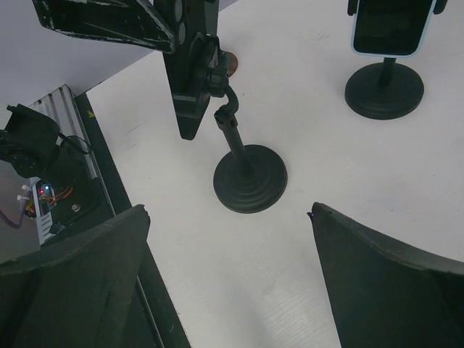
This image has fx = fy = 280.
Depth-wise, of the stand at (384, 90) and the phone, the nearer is the phone.
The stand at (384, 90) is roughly 11.2 cm across.
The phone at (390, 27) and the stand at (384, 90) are 13.7 cm apart.
